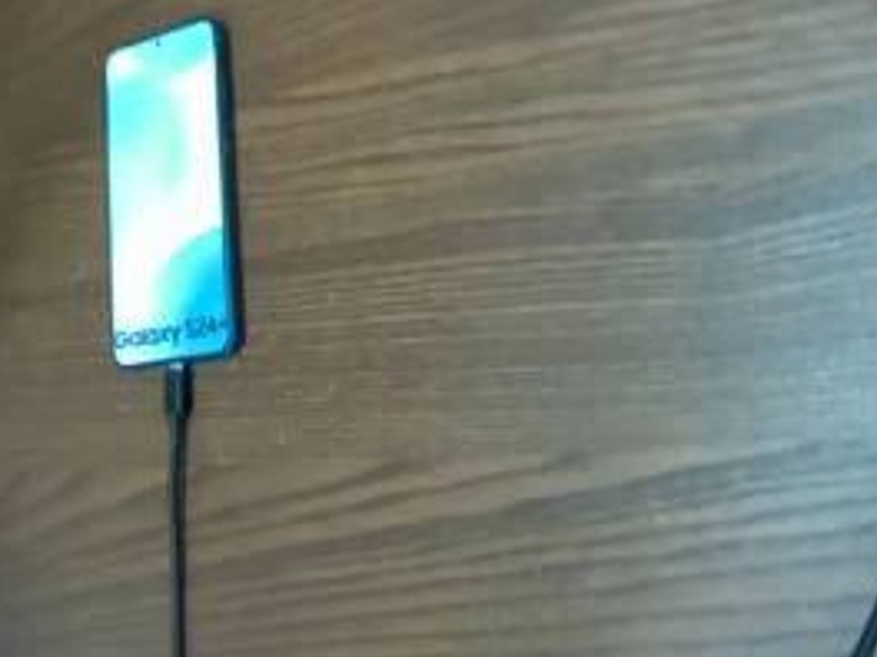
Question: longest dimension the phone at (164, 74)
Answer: Estimated 156 millimeters.

